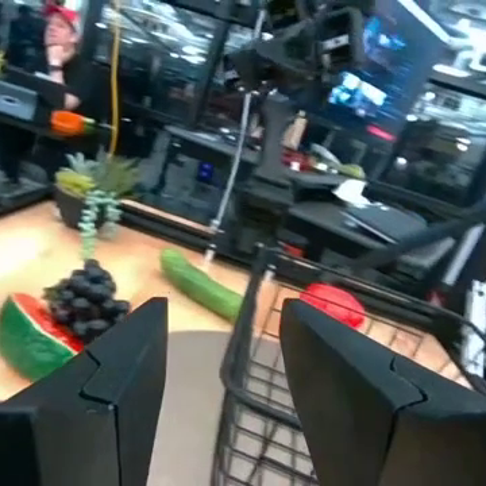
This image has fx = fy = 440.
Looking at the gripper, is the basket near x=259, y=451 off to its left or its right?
right

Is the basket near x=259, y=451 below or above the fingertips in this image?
below

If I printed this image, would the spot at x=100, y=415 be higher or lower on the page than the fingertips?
lower

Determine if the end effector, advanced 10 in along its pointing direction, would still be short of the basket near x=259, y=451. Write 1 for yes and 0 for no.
0

